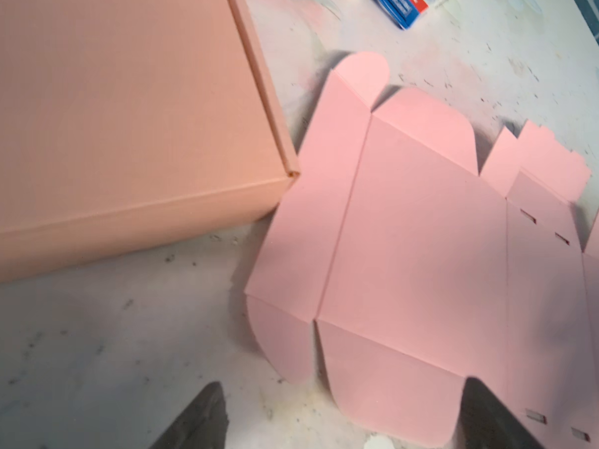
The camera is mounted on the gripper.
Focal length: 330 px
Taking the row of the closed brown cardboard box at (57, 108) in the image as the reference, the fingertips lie below it.
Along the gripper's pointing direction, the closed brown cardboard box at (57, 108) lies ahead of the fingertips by 6cm.
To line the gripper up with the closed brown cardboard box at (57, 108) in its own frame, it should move 9cm left and 6cm up.
